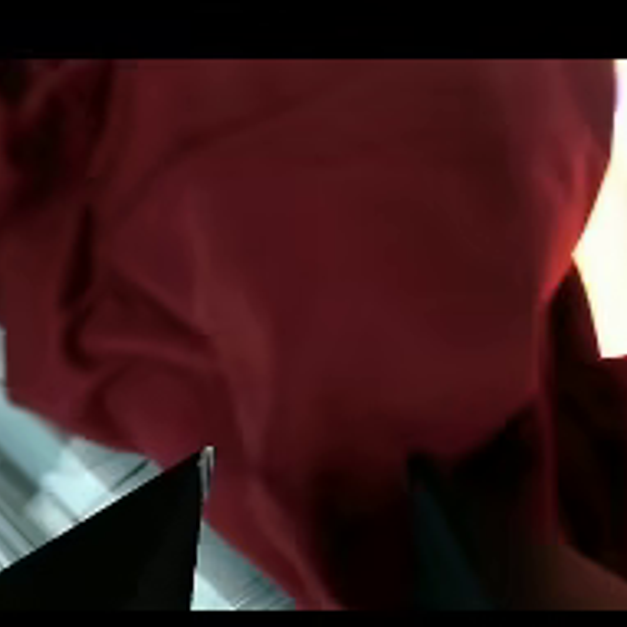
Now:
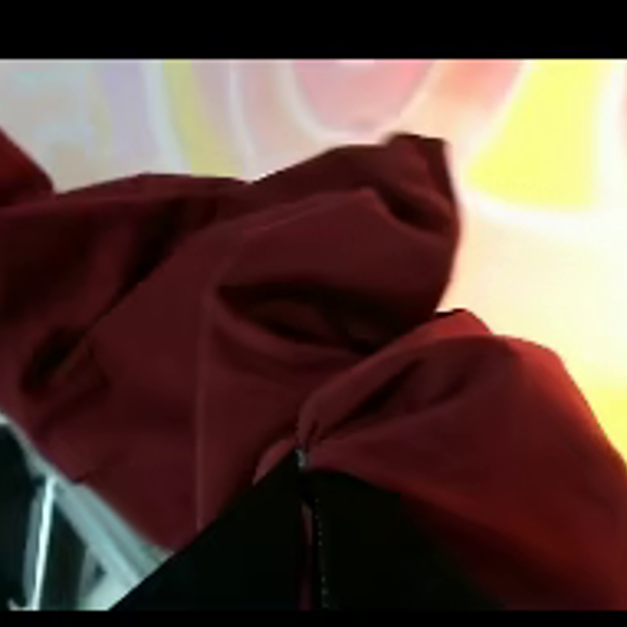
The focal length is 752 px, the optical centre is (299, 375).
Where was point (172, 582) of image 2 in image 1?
on the gripper
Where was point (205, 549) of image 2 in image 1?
on the gripper
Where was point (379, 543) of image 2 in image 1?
on the gripper
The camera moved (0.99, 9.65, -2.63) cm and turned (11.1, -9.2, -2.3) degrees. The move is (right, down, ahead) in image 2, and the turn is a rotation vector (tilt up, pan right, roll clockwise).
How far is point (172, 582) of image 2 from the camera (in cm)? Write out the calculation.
In image 1: it moves with the camera, so can't triangulate
Depth by eye ≈ 12.8 cm
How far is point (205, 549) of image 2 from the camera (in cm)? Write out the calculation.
In image 1: it moves with the camera, so can't triangulate
Depth by eye ≈ 13.8 cm
